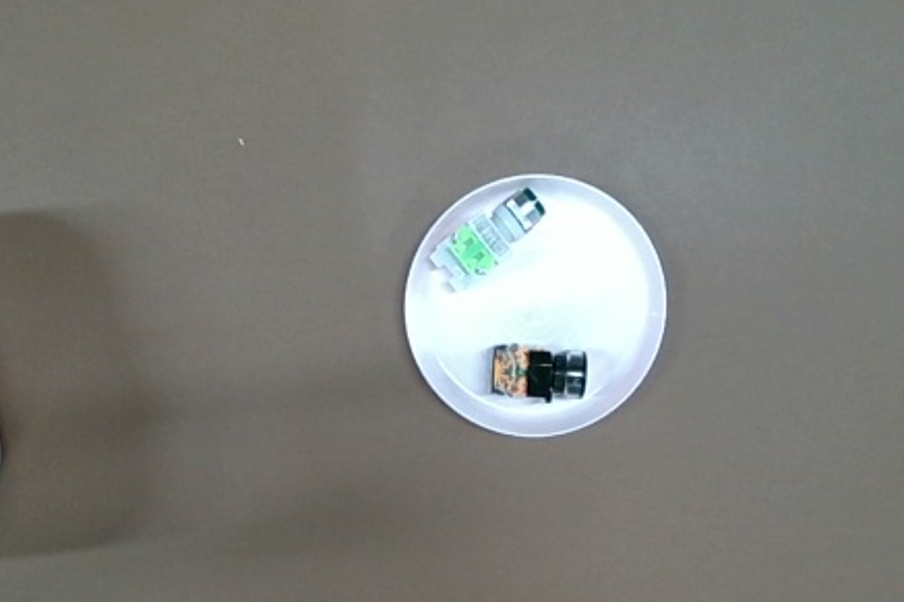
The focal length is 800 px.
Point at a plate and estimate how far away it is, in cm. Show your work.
Position in the image: (580, 286)
Opposite edges: (534, 174), (534, 437)
Apparent span = 437 - 174 = 263 px
Real span: about 18.6 cm
Distance from the camera = focal length * real span / apparent span = 800 * 18.6 / 263 = 56.6 cm
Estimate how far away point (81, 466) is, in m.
0.609
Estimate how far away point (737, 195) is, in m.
0.564
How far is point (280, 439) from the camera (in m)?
0.602
